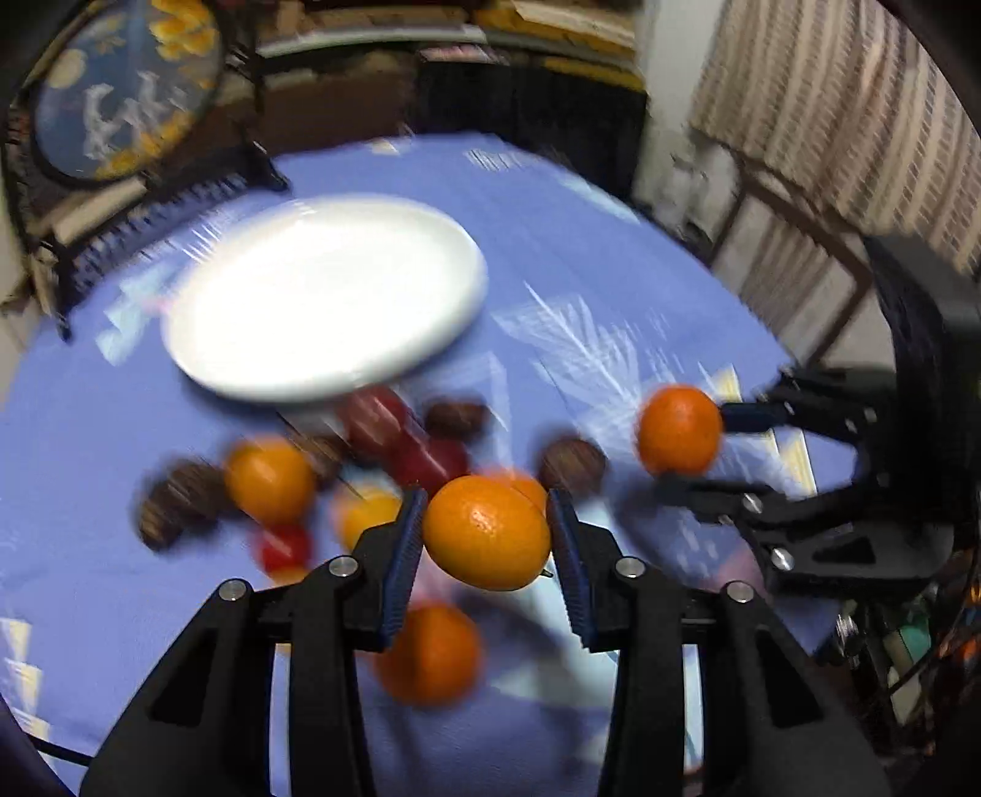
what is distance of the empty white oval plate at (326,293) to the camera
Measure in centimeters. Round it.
27 cm
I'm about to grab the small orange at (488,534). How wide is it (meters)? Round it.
0.04 m
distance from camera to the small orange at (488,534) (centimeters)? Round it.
9 cm
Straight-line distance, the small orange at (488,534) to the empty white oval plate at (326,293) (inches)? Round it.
10 in
